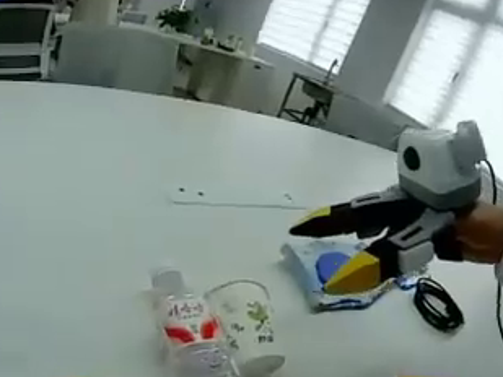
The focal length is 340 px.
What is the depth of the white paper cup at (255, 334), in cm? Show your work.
True size ≈ 9.5 cm
Edges: (230, 282), (273, 371)
Size in pixels = √((273 − 230)² + (371 − 282)²) = 99 px
Depth = focal length × true size ÷ size in pixels = 340 × 9.5 ÷ 99 = 32.6 cm
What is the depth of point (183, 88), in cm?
438.0
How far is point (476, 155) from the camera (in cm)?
24.1
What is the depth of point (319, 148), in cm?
111.3
